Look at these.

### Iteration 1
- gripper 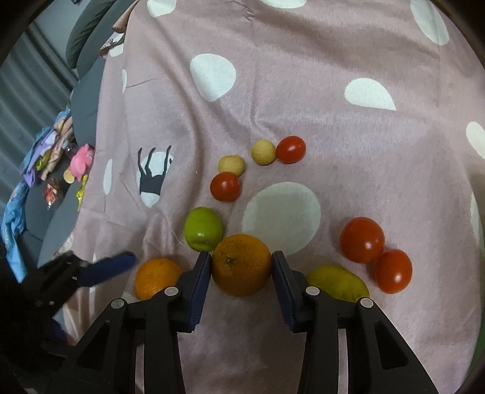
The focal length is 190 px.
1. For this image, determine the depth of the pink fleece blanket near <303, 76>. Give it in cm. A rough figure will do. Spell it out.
seventeen centimetres
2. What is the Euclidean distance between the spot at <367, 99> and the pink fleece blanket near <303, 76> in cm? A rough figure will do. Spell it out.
eight centimetres

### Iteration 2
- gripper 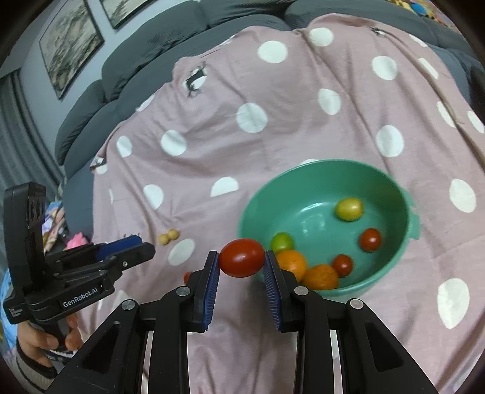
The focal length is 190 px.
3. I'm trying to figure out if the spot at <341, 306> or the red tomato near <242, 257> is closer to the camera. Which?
the spot at <341, 306>
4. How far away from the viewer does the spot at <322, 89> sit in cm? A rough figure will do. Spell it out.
thirty-five centimetres

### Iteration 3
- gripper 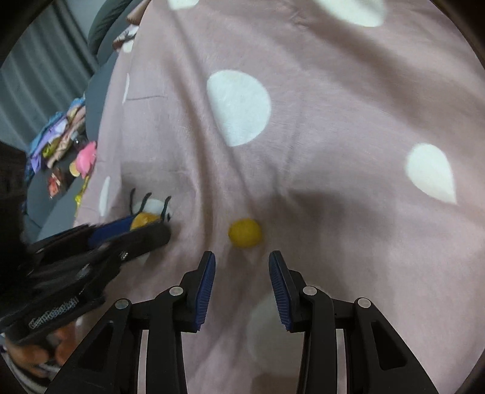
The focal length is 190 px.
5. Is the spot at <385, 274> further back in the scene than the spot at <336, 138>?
no
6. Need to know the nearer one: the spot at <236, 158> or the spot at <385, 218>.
the spot at <385, 218>
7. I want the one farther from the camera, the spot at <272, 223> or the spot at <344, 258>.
the spot at <272, 223>
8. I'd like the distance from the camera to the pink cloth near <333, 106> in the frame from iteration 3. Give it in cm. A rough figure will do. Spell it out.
thirteen centimetres
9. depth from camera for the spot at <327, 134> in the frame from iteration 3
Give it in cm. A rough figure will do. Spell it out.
thirteen centimetres
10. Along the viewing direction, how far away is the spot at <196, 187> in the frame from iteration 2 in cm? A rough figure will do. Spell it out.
forty-seven centimetres
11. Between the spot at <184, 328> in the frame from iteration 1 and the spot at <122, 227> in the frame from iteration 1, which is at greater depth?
the spot at <122, 227> in the frame from iteration 1
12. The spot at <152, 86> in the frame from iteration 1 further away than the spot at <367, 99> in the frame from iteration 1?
yes
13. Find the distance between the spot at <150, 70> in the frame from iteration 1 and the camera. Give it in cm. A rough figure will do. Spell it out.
nineteen centimetres
